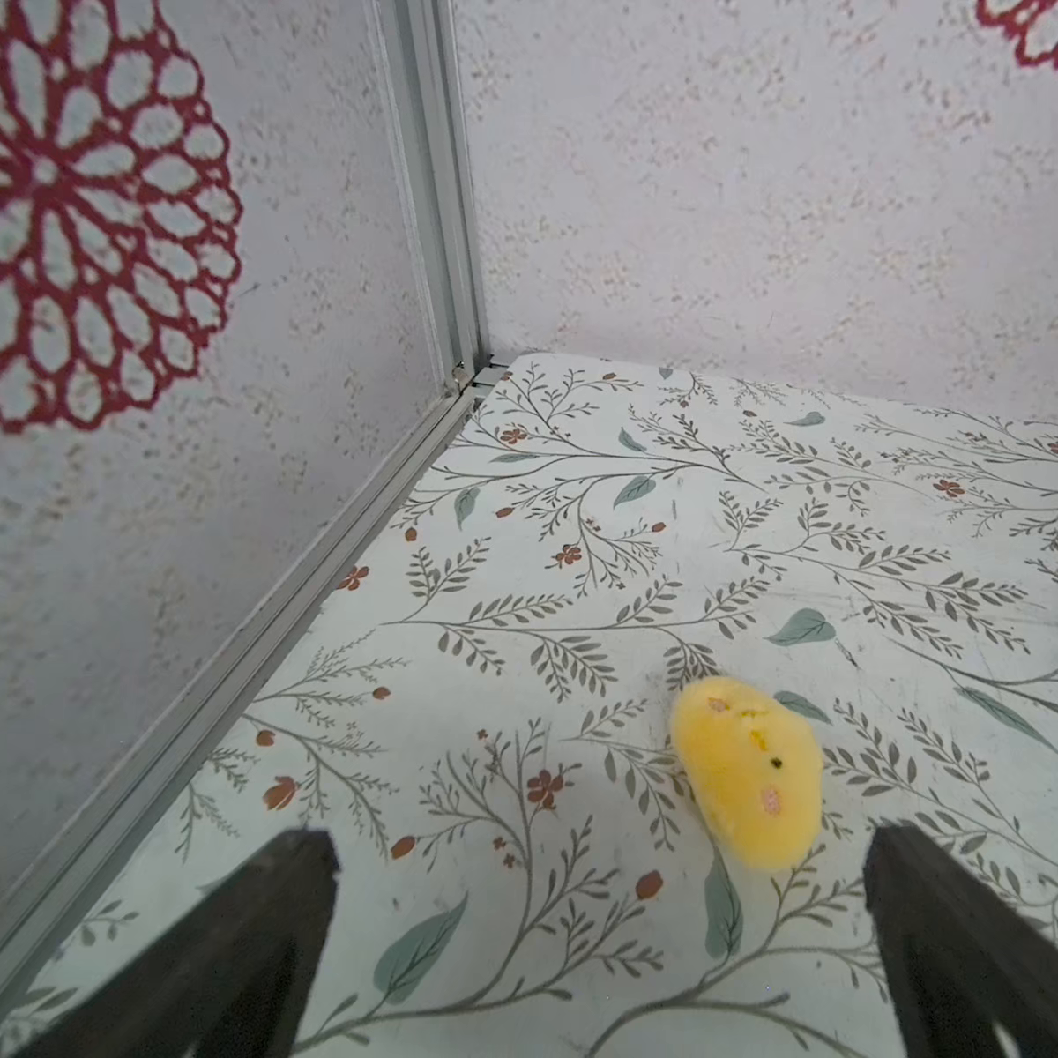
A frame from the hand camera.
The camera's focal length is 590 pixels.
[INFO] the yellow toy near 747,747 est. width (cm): 4.5
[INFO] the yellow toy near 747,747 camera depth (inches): 7.8
